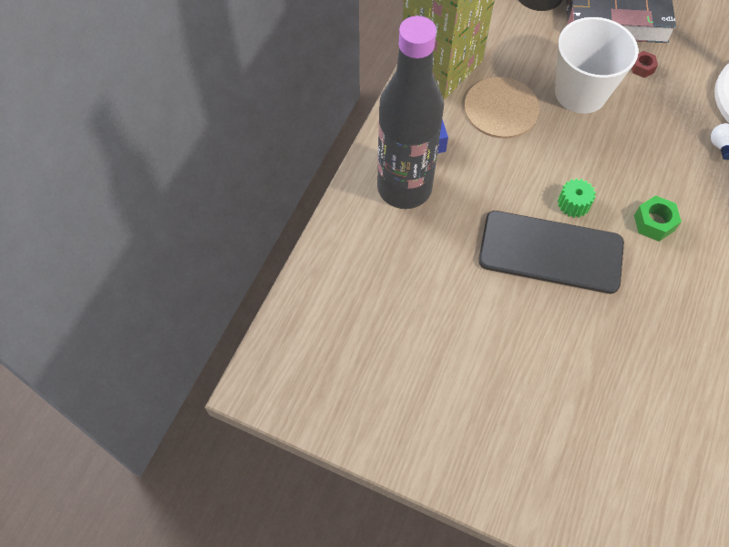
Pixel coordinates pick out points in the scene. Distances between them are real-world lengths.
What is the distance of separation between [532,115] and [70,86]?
0.536 meters

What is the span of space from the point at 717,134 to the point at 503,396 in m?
0.385

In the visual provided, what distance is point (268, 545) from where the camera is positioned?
153.4cm

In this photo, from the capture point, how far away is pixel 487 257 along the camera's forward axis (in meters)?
0.793

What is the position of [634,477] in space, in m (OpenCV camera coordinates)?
(0.244, 0.184, 0.701)

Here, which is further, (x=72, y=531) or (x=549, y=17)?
(x=72, y=531)

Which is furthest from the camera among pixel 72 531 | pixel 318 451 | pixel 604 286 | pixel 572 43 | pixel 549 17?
pixel 72 531

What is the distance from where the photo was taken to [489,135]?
0.871 m

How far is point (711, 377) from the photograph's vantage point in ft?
2.438

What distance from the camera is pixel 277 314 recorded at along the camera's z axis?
2.535 ft

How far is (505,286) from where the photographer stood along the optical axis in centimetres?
78.7

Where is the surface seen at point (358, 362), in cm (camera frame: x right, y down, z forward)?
(-0.6, 8.6, 75.0)

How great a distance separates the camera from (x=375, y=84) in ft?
6.757

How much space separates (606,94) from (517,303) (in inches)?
10.36

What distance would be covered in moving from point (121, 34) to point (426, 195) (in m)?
0.447

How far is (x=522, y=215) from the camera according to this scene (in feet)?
2.678

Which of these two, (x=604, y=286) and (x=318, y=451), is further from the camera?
(x=604, y=286)
